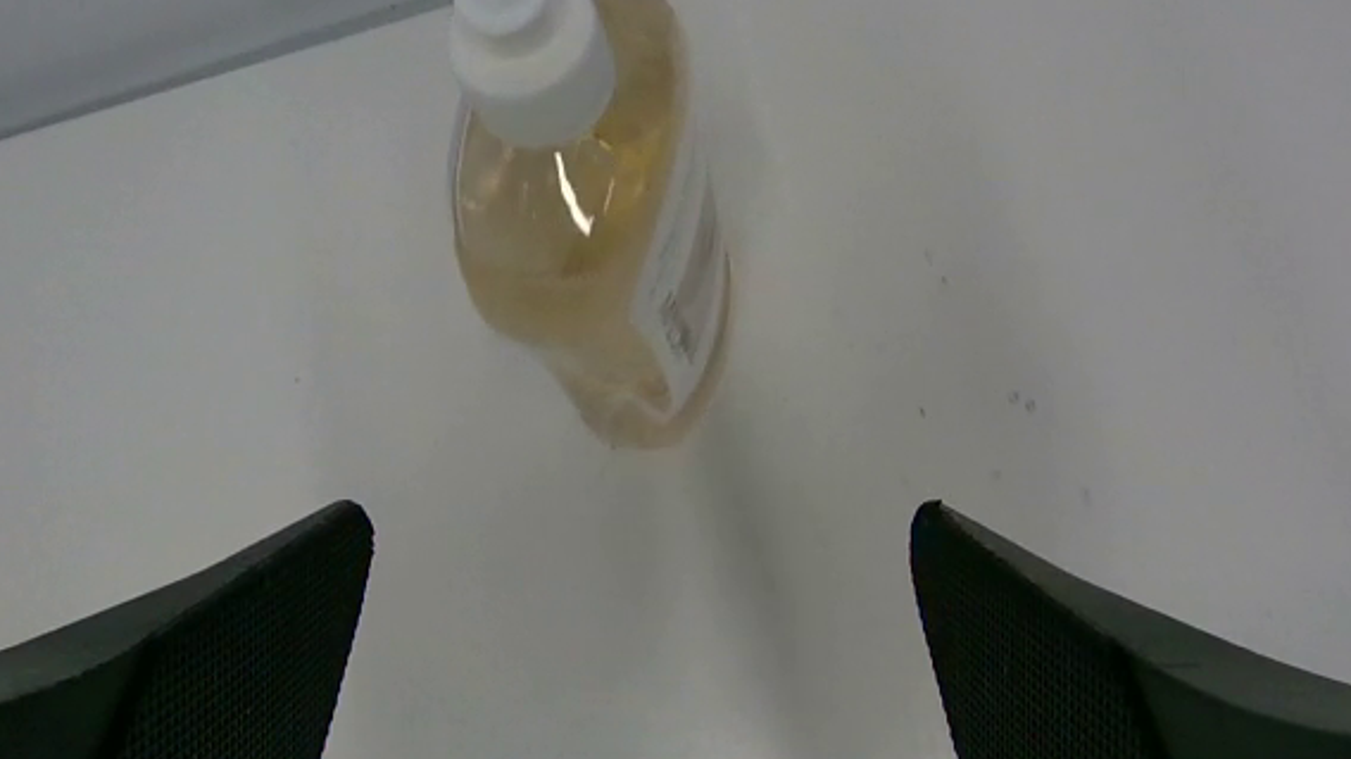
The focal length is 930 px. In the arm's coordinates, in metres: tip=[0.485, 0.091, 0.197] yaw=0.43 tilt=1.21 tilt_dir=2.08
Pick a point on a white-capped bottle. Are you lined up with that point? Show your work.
White-capped bottle: pixel (593, 255)
Spot straight below the gripper: (752, 629)
Error right in the picture: about -0.019 m
Error up in the picture: about 0.069 m
Picture right, in the arm's axes = (cos(yaw), sin(yaw)) = (cos(0.43), sin(0.43)) = (0.909, 0.417)
Picture up, in the arm's axes = (-sin(yaw), cos(yaw)) = (-0.417, 0.909)
Move = error right * picture right + error up * picture up = -0.019 * (0.909, 0.417) + 0.069 * (-0.417, 0.909) = (-0.046, 0.055) m
Goal = tip + move = (0.485, 0.091) + (-0.046, 0.055) = (0.439, 0.146) m
Length of the move = sqrt((-0.046)^2 + 0.055^2) = 0.072 m
Lined up (within 0.02 m)? 0.072 >= 0.02, so no
